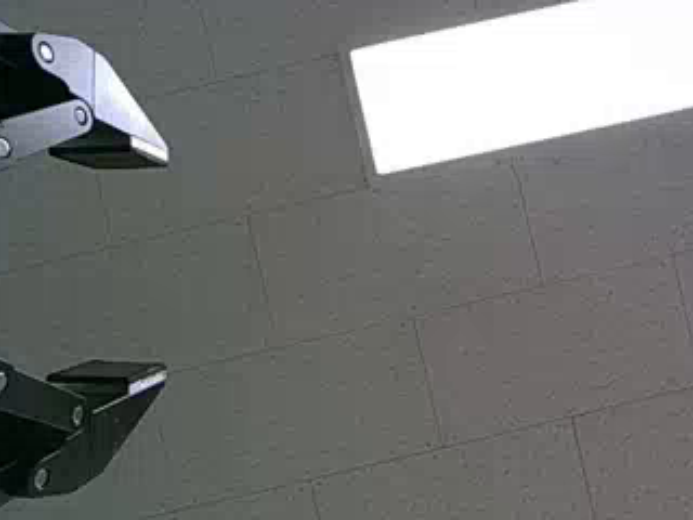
**Question:** Give me the depth of the spot at pixel (96, 488). Report lengths in inches. Reply in plain English.
**Answer:** Seen from the camera, the spot at pixel (96, 488) lies at a depth of 40.3 in.

**Question:** Report the depth value at the spot at pixel (228, 100). Report lengths in inches. Reply in plain English.
**Answer:** The camera is separated from the spot at pixel (228, 100) by 40.4 in.

**Question:** How distant is the spot at pixel (655, 306) from the spot at pixel (566, 241) in inches? Reply in plain English.
**Answer:** Straight-line distance, the spot at pixel (566, 241) to the spot at pixel (655, 306): 9.7 in.

**Question:** what depth is the spot at pixel (655, 306) at
Report lengths in inches. Reply in plain English.
**Answer:** The distance from the camera to the spot at pixel (655, 306) is 39.5 in.

**Question:** I want to know how far the spot at pixel (652, 317) is from the camera. Report lengths in inches. Reply in plain English.
**Answer:** Measured from the camera, the spot at pixel (652, 317) is 39.5 in away.

